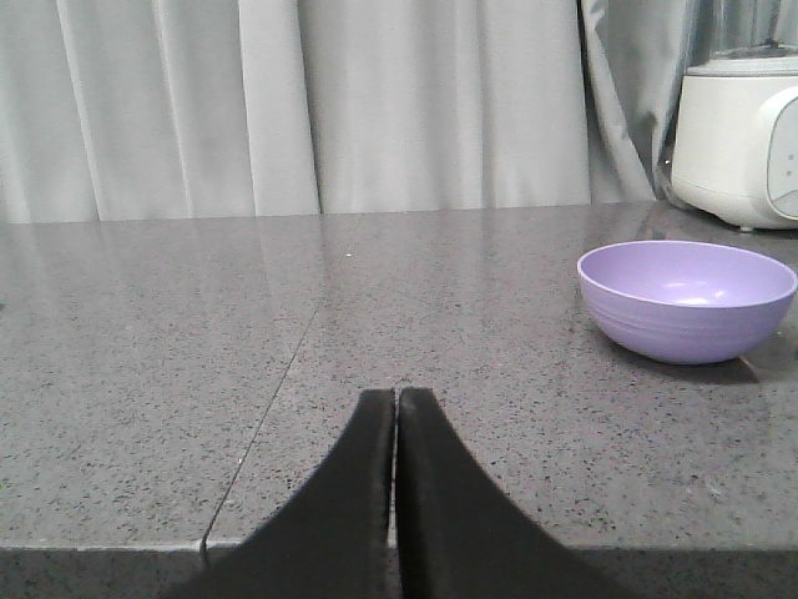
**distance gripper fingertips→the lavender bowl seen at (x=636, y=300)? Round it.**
12 in

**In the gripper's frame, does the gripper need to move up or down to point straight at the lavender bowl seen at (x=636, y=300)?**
down

